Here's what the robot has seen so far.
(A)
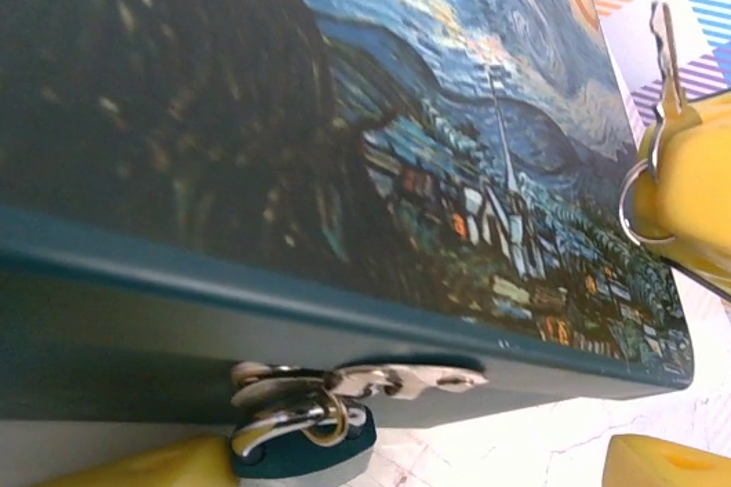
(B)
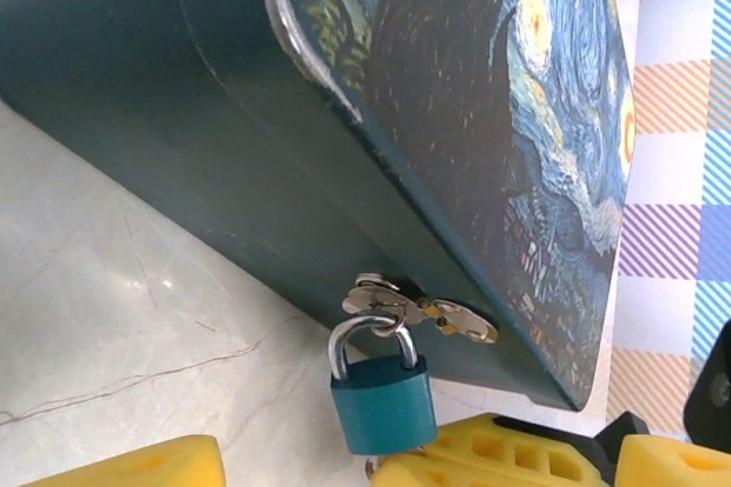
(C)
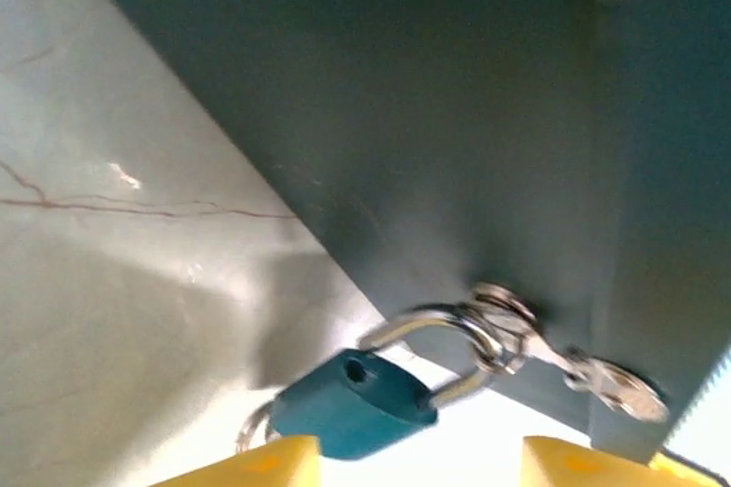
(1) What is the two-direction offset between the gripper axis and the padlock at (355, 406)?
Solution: 0.011 m left / 0.008 m up
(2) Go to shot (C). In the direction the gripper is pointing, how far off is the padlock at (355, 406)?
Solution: roughly 0.005 m
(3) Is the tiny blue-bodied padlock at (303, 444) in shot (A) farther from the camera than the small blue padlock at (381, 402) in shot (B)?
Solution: no
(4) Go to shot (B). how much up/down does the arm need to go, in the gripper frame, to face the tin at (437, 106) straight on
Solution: 0.057 m up
